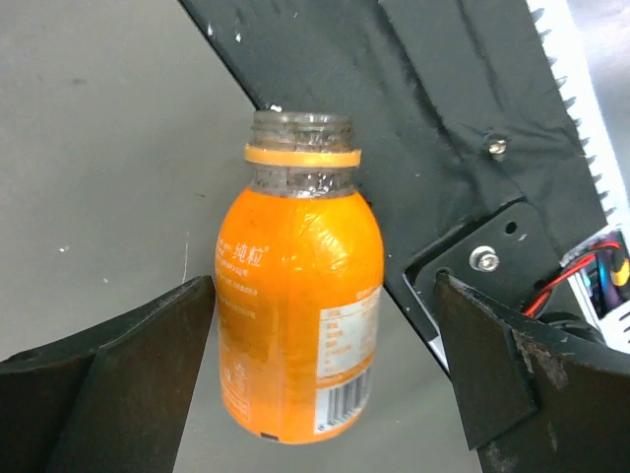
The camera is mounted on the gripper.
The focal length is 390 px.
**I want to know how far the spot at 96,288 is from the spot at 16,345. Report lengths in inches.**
1.9 inches

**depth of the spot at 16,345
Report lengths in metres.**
0.175 metres

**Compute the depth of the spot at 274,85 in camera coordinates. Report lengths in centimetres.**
15.4 centimetres

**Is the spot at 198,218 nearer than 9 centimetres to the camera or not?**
No

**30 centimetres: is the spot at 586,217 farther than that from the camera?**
No

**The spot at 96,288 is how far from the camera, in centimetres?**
17.2 centimetres

